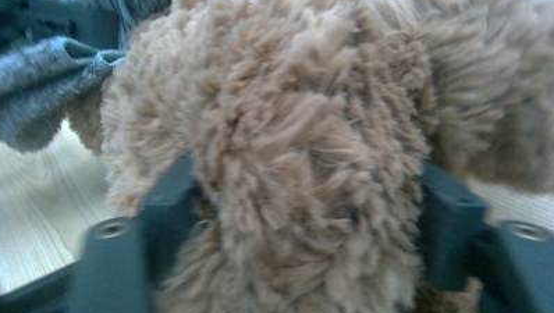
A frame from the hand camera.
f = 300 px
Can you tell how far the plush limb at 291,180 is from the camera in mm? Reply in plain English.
The plush limb at 291,180 has a depth from the camera of 68 millimetres.
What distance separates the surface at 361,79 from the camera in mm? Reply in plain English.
Along the camera's viewing axis, the surface at 361,79 is 74 millimetres out.
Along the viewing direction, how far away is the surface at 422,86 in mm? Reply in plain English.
The picture puts the surface at 422,86 at a depth of 80 millimetres.
